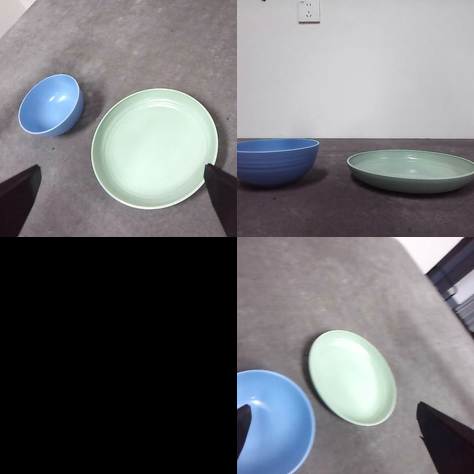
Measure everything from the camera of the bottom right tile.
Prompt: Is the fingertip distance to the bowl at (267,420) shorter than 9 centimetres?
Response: no

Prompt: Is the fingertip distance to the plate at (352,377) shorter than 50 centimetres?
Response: yes

